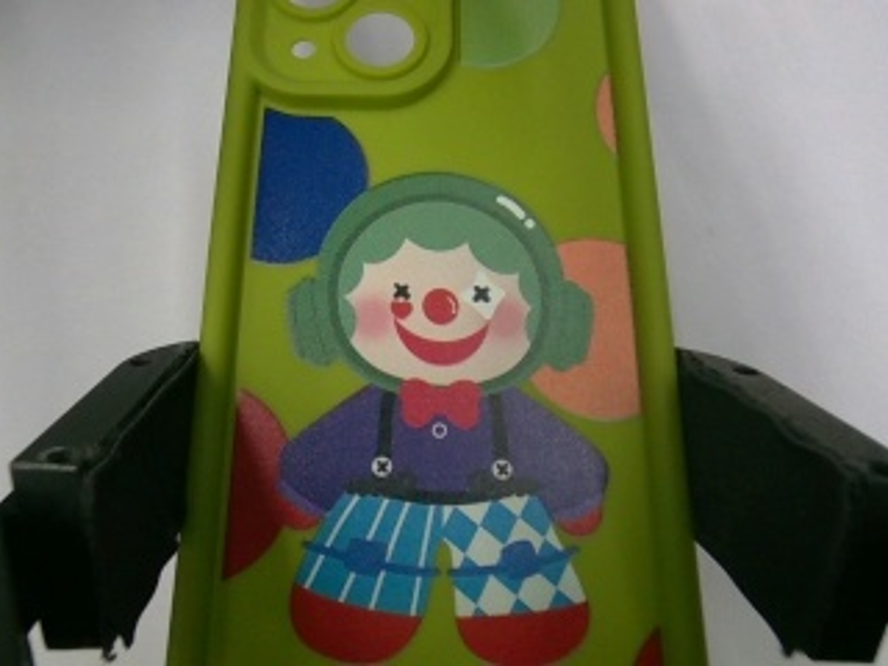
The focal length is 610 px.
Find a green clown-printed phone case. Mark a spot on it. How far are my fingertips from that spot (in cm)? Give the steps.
Where the fingertips would meet: at (419, 368), depth ≈ 11.2 cm
Green clown-printed phone case: at (439, 492), depth ≈ 8.1 cm
Ahead = object depth - fingertip depth = 8.1 - 11.2 = -3.1 cm
Right of the fingertips ≈ 0.0 cm
Down from the fingertips ≈ 1.5 cm
Total distance = √(ahead² + right² + down²) = √((-3.1)² + 0.0² + 1.5²) = 3.4 cm
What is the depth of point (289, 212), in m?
0.091
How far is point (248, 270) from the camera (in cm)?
9.0
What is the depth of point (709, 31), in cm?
20.9
